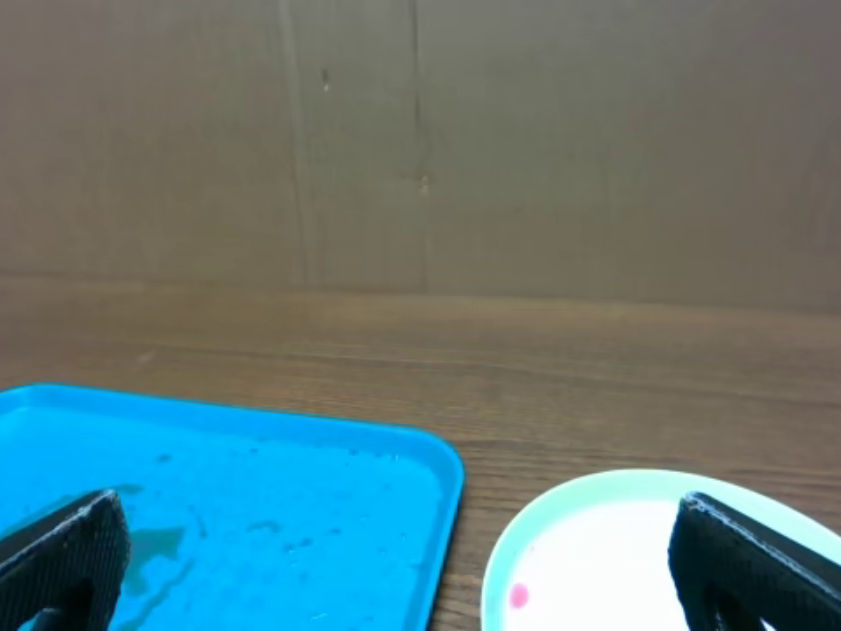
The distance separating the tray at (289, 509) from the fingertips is 28 centimetres.
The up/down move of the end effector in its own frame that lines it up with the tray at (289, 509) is 19 centimetres down.
